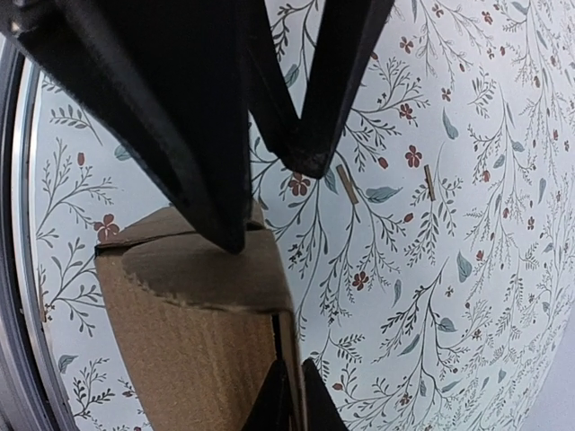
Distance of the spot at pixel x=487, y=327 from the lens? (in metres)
About 0.282 m

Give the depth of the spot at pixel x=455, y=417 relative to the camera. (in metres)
About 0.299 m

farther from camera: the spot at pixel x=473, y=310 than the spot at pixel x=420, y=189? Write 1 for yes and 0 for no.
1

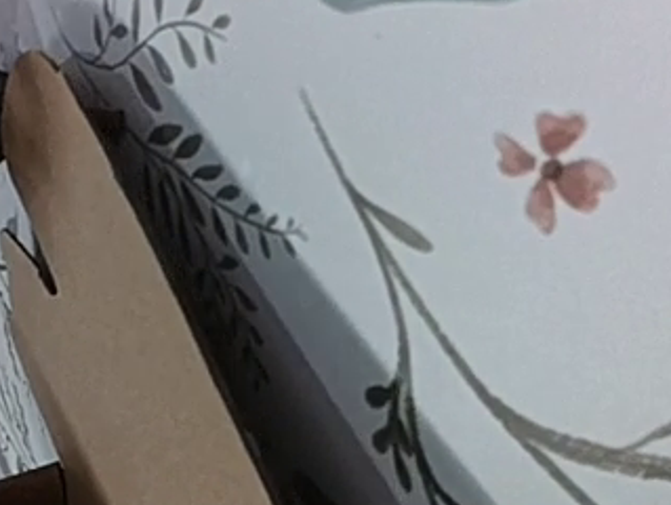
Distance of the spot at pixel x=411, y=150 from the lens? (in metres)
About 0.073 m

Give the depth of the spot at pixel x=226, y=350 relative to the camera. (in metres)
About 0.115 m

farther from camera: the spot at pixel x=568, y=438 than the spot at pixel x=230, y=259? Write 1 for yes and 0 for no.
0

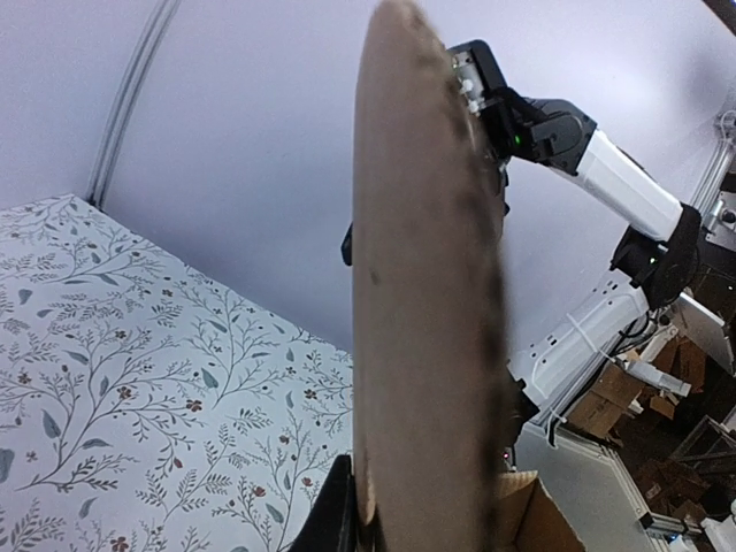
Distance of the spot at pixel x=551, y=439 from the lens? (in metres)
About 0.676 m

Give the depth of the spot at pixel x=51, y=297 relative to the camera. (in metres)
About 0.367 m

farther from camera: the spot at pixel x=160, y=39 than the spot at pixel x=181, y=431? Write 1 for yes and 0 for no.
1

